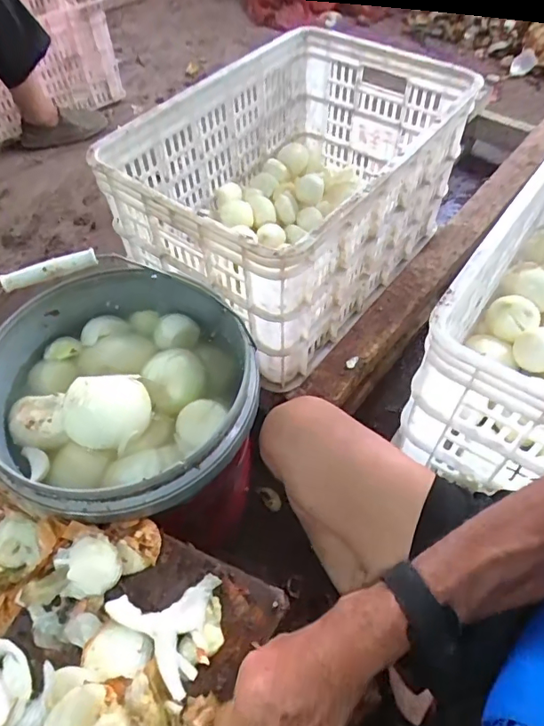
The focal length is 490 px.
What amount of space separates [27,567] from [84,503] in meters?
0.198

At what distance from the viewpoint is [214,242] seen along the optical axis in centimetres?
57.5

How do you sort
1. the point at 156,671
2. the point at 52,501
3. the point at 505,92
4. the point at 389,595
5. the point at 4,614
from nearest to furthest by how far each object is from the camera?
the point at 389,595 → the point at 156,671 → the point at 52,501 → the point at 4,614 → the point at 505,92

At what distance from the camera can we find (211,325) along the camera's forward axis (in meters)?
0.634

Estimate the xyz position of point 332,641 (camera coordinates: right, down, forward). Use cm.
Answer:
(4.2, 19.7, 34.9)

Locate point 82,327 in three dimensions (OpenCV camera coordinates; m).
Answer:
(-0.246, -0.046, 0.641)

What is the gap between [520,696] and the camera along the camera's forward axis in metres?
0.295

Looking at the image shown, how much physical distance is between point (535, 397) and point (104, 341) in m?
0.487

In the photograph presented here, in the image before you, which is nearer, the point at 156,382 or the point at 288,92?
the point at 156,382

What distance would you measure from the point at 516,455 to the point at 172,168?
61.8 cm

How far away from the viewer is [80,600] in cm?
45.7

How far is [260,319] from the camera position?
24.97 inches

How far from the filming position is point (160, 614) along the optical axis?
445 mm

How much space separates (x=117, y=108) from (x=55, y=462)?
1.158 meters

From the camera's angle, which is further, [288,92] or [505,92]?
[505,92]

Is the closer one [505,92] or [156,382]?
[156,382]

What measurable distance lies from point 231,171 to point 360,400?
18.24 inches

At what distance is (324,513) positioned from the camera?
50.6 centimetres

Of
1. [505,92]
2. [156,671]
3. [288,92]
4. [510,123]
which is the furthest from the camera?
[505,92]

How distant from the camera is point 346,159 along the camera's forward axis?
0.943 metres

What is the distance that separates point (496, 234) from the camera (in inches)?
22.25

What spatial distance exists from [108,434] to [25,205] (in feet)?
2.858

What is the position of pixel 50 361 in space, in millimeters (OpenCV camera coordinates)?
(-275, -2, 613)
